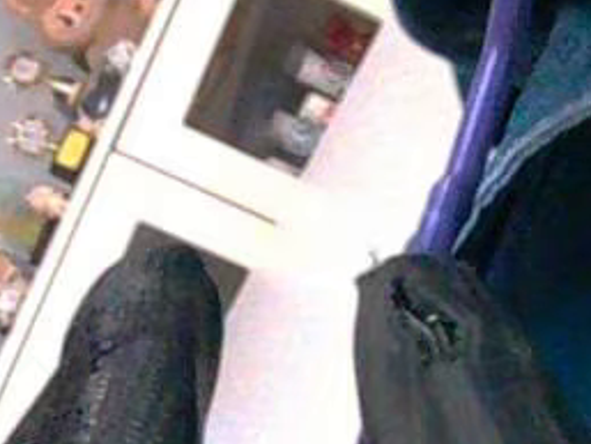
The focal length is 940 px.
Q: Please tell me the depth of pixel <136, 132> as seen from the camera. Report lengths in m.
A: 1.014m.
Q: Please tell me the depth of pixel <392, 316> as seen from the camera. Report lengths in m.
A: 0.084m.
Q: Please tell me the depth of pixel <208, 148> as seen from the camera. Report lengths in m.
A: 1.033m.
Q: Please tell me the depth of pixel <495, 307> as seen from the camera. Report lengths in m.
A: 0.082m.
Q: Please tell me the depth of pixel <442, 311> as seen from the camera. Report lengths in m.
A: 0.080m.
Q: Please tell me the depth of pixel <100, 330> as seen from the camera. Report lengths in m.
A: 0.076m.
